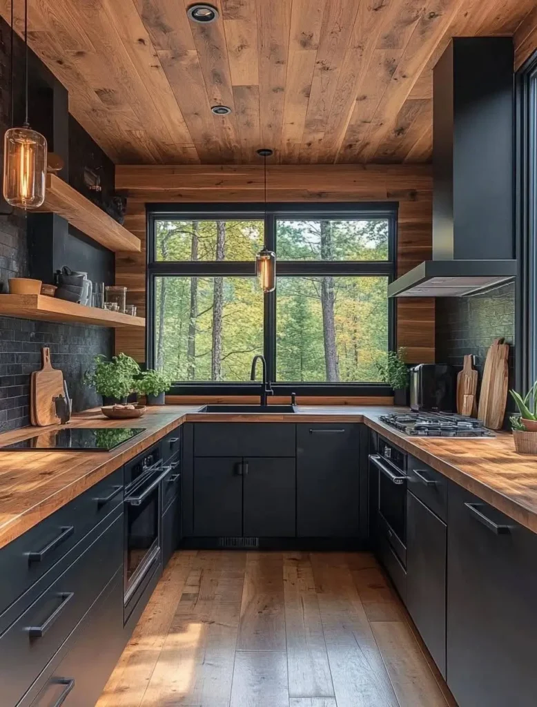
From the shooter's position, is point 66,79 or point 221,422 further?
point 221,422

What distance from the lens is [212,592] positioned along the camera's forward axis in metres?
2.99

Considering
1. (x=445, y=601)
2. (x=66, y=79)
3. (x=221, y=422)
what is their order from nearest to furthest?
(x=445, y=601), (x=66, y=79), (x=221, y=422)

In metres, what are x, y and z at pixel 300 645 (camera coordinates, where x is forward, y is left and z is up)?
(2.45, -0.14, -1.24)

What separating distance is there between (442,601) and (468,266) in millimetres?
1470

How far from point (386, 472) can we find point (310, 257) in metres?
2.07

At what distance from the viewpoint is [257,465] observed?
3.57m

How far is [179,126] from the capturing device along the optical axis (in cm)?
359

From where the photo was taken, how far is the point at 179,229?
14.6 ft

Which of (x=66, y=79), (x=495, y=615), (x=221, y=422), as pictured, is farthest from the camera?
(x=221, y=422)

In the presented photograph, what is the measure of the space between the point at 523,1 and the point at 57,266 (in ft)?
7.91

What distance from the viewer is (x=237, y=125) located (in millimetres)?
3588

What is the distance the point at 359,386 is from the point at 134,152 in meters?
2.34

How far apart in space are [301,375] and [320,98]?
6.47ft

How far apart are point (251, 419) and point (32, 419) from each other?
1.27m

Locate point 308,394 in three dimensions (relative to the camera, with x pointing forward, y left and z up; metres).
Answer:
(4.32, -0.30, -0.31)

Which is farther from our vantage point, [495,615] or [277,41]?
[277,41]

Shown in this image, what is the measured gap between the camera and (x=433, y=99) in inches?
123

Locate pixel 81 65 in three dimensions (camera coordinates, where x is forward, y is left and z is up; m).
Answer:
(2.81, 0.91, 1.40)

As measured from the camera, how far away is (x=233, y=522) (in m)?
3.57

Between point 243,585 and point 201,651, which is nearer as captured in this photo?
point 201,651

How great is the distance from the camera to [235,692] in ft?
6.93

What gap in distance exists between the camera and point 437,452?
217cm
